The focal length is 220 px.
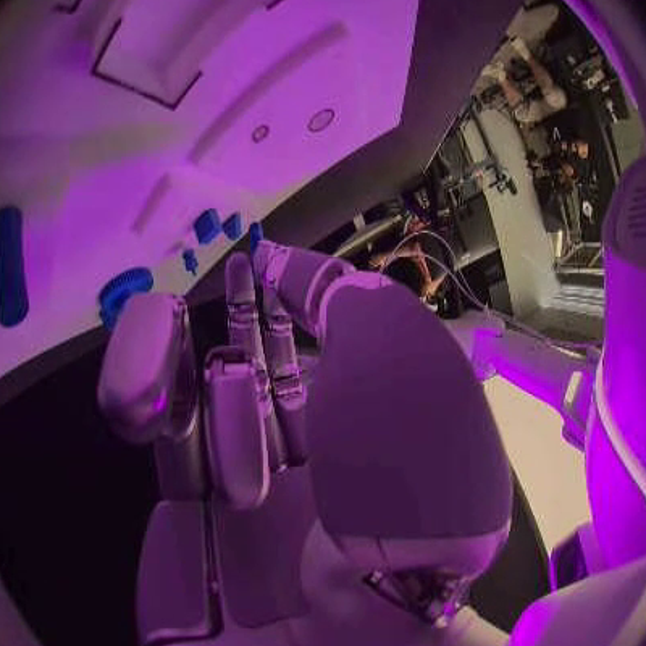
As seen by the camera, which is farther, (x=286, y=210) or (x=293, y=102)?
(x=286, y=210)

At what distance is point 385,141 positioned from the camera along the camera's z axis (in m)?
0.242

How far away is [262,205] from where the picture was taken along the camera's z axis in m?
0.235

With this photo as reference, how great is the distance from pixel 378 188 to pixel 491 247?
1202mm

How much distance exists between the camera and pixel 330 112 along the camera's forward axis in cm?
14.1

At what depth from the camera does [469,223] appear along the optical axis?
115.3 centimetres

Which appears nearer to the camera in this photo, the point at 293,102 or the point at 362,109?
the point at 293,102

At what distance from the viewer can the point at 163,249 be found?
0.571ft

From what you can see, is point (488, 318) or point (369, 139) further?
point (488, 318)

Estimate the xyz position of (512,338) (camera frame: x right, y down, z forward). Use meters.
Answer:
(0.399, 0.020, 0.353)

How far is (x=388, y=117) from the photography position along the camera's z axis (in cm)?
18.7

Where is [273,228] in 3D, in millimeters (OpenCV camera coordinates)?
(-82, -128, 347)

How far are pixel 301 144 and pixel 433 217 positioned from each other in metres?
0.502

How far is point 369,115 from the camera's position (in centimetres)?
17.0

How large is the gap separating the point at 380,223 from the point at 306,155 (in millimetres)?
1390

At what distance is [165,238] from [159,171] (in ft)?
0.246

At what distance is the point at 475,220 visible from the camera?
114.0 centimetres
